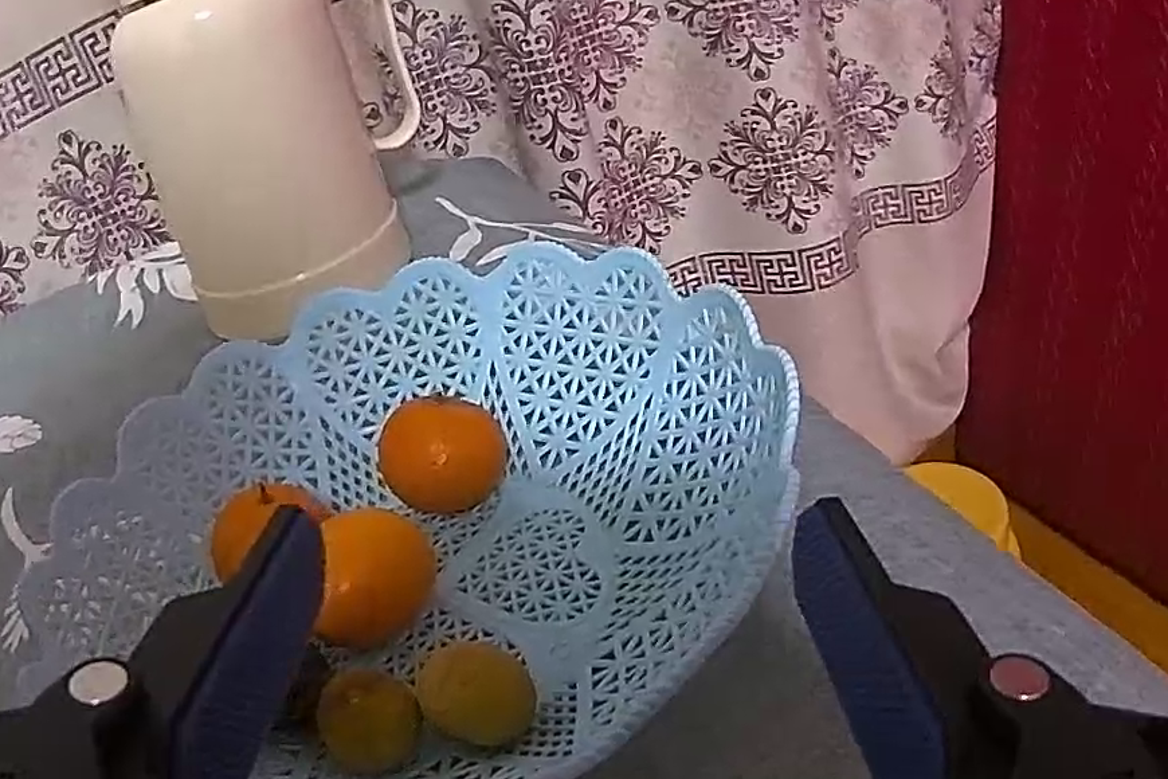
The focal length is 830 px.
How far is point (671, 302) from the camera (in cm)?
24.5
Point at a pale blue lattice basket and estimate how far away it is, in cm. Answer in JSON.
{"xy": [630, 536], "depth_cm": 22.7}
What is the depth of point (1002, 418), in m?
1.03
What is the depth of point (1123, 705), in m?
0.14
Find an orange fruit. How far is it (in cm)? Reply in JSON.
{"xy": [443, 451], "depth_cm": 24.5}
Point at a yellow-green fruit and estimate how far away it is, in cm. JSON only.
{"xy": [473, 688], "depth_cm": 16.9}
